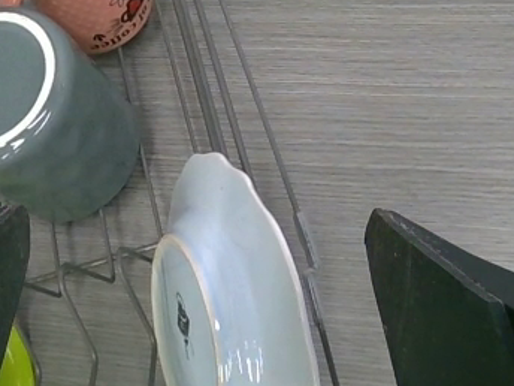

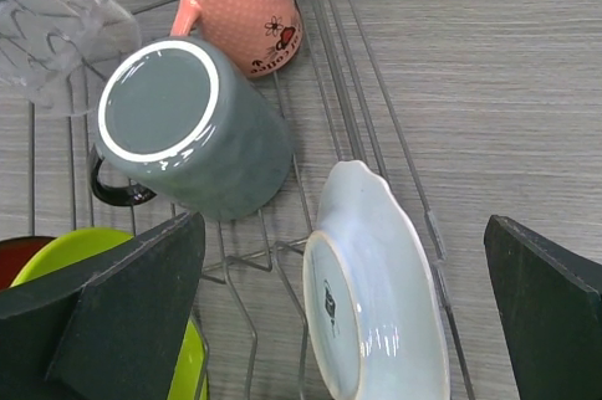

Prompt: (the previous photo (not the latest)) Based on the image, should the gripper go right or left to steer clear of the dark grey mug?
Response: right

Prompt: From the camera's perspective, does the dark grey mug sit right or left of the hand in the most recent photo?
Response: left

